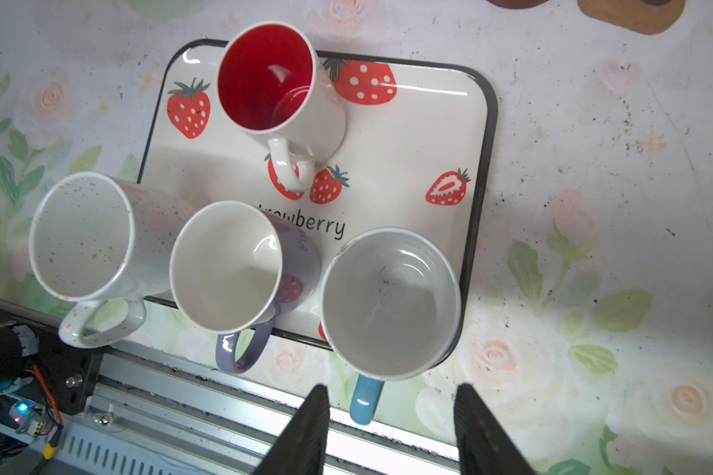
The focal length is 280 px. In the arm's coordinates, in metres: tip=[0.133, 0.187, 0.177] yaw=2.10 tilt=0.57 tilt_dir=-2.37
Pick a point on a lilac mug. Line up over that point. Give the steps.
Lilac mug: pixel (245, 264)
Where the gripper would land: (415, 314)
Offset right in the image ≈ -0.163 m
Offset up in the image ≈ 0.044 m
Image right, in the arm's axes = (cos(yaw), sin(yaw)) = (cos(2.10), sin(2.10)) = (-0.505, 0.863)
Image up, in the arm's axes = (-sin(yaw), cos(yaw)) = (-0.863, -0.505)
Move = offset right × image right + offset up × image up = -0.163 × (-0.505, 0.863) + 0.044 × (-0.863, -0.505) = (0.044, -0.163) m
Goal = tip + move = (0.133, 0.187) + (0.044, -0.163) = (0.177, 0.024) m
Distance to move = √(0.044² + (-0.163)²) = 0.169 m
Lined up before moving (within 0.02 m)? 0.169 ≥ 0.02, so no
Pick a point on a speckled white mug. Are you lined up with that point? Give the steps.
Speckled white mug: pixel (106, 226)
Where the gripper would land: (415, 314)
Offset right in the image ≈ -0.273 m
Offset up in the image ≈ 0.076 m
Image right, in the arm's axes = (cos(yaw), sin(yaw)) = (cos(2.10), sin(2.10)) = (-0.505, 0.863)
Image up, in the arm's axes = (-sin(yaw), cos(yaw)) = (-0.863, -0.505)
Move = offset right × image right + offset up × image up = -0.273 × (-0.505, 0.863) + 0.076 × (-0.863, -0.505) = (0.072, -0.274) m
Goal = tip + move = (0.133, 0.187) + (0.072, -0.274) = (0.205, -0.087) m
Distance to move = √(0.072² + (-0.274)²) = 0.283 m
Lined up (within 0.02 m)? 0.283 ≥ 0.02, so no
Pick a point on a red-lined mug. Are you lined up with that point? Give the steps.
Red-lined mug: pixel (278, 96)
Where the gripper would land: (415, 314)
Offset right in the image ≈ -0.132 m
Offset up in the image ≈ 0.199 m
Image right, in the arm's axes = (cos(yaw), sin(yaw)) = (cos(2.10), sin(2.10)) = (-0.505, 0.863)
Image up, in the arm's axes = (-sin(yaw), cos(yaw)) = (-0.863, -0.505)
Move = offset right × image right + offset up × image up = -0.132 × (-0.505, 0.863) + 0.199 × (-0.863, -0.505) = (-0.105, -0.214) m
Goal = tip + move = (0.133, 0.187) + (-0.105, -0.214) = (0.028, -0.027) m
Distance to move = √((-0.105)² + (-0.214)²) = 0.238 m
Lined up (within 0.02 m)? 0.238 ≥ 0.02, so no
